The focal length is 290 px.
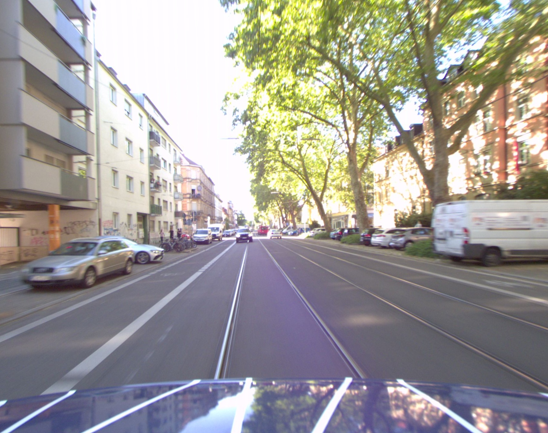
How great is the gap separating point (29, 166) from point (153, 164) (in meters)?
21.8

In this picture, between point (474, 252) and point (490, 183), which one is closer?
point (474, 252)

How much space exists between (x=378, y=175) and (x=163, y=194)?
34435 mm

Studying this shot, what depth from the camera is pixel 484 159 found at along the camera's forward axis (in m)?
27.7

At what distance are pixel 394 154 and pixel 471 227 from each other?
36697 millimetres

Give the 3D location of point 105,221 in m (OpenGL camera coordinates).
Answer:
(-12.66, -0.35, -20.89)

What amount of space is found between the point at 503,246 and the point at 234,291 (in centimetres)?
991

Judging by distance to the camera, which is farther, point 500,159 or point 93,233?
point 500,159

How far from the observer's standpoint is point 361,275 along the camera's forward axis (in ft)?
33.0

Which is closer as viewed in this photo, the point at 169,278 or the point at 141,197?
the point at 169,278

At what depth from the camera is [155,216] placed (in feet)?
108

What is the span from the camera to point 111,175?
2214cm

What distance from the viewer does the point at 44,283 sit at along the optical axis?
7178 mm

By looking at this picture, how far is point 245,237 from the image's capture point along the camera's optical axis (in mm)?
34012

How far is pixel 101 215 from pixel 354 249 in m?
18.7

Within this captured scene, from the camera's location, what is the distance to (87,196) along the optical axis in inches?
649

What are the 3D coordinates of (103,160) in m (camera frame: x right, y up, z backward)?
(-12.77, 4.13, -21.06)

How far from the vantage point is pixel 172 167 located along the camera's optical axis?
134ft

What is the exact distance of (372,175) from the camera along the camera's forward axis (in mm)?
54008

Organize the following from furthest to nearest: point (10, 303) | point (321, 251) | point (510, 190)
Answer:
point (510, 190) → point (321, 251) → point (10, 303)

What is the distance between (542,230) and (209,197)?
7000 centimetres

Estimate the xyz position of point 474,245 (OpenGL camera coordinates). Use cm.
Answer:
(706, -107, -1115)

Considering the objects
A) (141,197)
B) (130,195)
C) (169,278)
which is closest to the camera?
(169,278)
